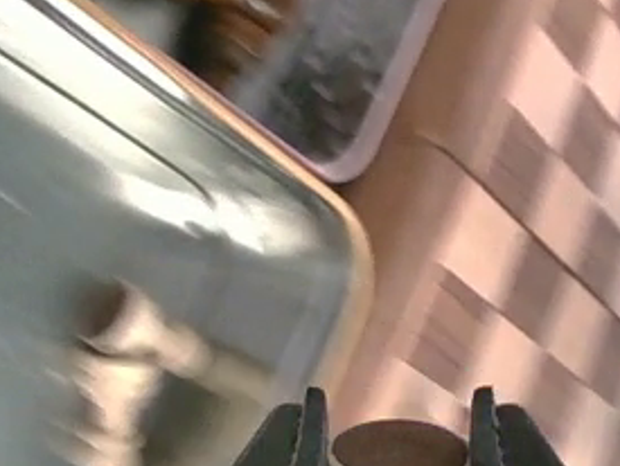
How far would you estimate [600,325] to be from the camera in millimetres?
314

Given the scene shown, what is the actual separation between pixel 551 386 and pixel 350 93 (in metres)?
0.140

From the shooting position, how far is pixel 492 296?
0.889 ft

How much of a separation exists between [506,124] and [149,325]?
0.128 m

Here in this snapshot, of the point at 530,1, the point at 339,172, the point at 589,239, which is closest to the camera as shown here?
the point at 339,172

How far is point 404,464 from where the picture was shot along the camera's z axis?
95 mm

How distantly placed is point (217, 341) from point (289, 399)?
0.033 meters

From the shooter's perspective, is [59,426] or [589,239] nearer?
[59,426]

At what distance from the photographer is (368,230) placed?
248mm

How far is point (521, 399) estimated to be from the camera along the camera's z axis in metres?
0.286

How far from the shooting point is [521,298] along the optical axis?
281 millimetres

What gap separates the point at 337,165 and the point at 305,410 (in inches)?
4.33

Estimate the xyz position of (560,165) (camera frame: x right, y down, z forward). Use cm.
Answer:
(8.4, -2.3, 28.9)

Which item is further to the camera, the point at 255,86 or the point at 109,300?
the point at 255,86

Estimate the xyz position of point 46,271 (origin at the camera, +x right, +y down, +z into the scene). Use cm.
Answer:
(-5.7, 0.8, 20.2)

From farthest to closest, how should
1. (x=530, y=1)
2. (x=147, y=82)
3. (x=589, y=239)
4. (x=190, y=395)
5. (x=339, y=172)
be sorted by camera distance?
(x=589, y=239), (x=530, y=1), (x=190, y=395), (x=339, y=172), (x=147, y=82)

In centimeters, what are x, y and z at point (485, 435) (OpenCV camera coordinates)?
(1.6, 1.8, 8.2)

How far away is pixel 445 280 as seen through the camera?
0.835 feet

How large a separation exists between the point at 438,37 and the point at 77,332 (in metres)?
0.139

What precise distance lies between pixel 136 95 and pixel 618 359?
8.84 inches

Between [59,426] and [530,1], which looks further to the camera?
[530,1]

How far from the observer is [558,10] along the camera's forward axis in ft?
0.925

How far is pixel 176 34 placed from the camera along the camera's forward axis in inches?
8.46
